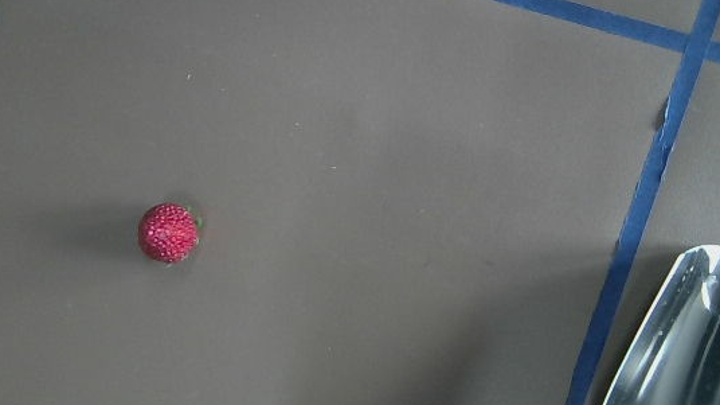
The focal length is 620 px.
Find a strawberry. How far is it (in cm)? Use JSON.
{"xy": [168, 236], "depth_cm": 32.5}
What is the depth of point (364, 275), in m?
0.33
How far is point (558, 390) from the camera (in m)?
0.31
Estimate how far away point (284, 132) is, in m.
0.34
